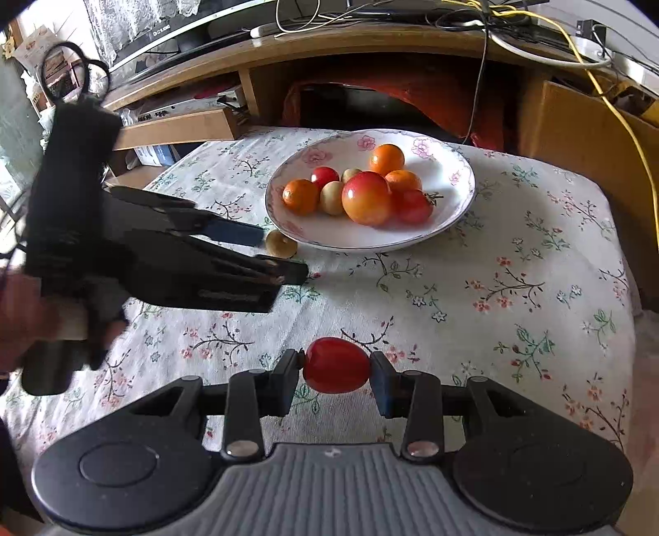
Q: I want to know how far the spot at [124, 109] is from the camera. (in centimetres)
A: 49.6
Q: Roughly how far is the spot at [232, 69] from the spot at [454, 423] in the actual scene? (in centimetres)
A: 49.2
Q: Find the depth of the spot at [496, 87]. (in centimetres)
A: 39.8
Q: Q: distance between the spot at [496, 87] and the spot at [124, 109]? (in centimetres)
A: 77.7
